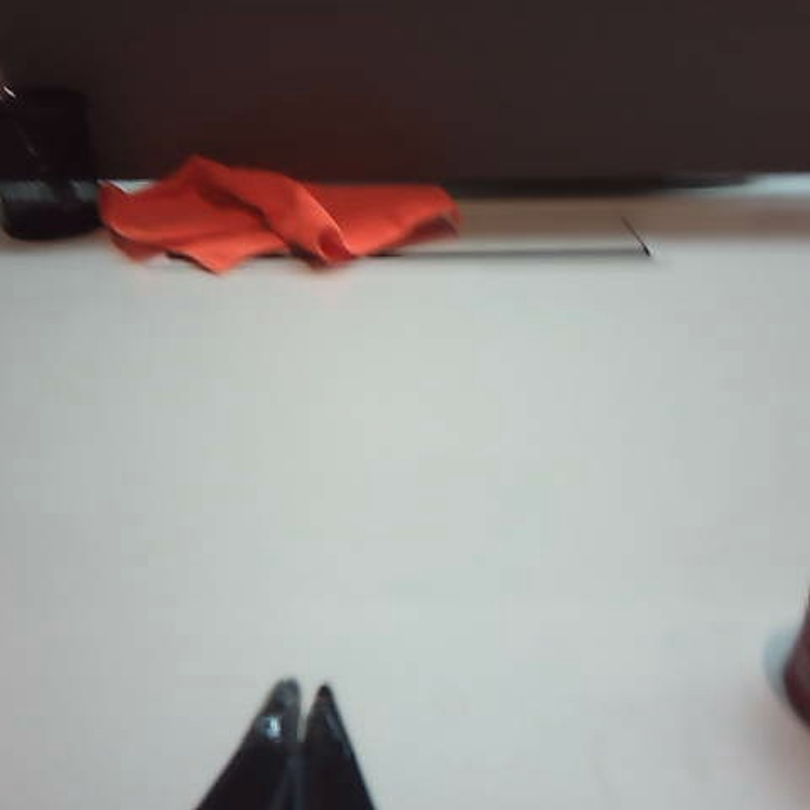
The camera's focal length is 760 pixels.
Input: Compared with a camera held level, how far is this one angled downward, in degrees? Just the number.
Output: 33
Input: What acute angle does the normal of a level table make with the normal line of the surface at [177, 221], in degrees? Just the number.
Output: 3
